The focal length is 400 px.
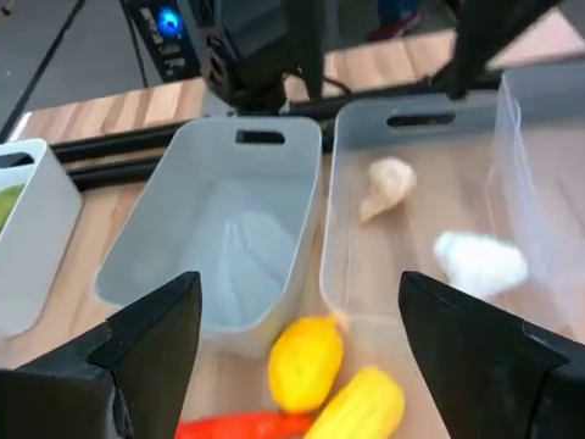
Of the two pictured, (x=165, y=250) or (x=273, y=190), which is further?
(x=273, y=190)

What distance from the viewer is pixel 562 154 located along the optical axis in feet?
1.233

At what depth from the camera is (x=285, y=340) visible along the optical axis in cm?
26.9

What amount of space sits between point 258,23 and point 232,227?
0.597 feet

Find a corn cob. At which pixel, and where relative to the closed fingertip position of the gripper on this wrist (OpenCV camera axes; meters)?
(360, 404), offset (0.039, 0.094, 0.136)

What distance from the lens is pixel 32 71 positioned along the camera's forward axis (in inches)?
96.03

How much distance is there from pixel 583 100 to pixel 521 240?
6.18 inches

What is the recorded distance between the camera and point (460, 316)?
8.1 cm

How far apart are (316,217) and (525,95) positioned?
22.2 centimetres

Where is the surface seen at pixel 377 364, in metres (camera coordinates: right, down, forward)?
(0.061, 0.105, 0.290)

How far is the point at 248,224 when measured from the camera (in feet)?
1.261

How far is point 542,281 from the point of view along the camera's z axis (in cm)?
30.8

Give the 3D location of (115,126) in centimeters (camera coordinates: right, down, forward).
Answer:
(-24.3, -12.8, 52.4)

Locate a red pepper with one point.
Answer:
[235, 426]

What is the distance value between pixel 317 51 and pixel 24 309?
1.182 ft

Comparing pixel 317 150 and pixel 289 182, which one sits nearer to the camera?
pixel 317 150

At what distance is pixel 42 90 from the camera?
2.149 metres

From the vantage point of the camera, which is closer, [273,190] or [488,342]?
[488,342]

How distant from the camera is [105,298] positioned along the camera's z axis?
0.268 metres

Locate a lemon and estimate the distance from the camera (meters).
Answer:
(305, 361), 0.259 meters
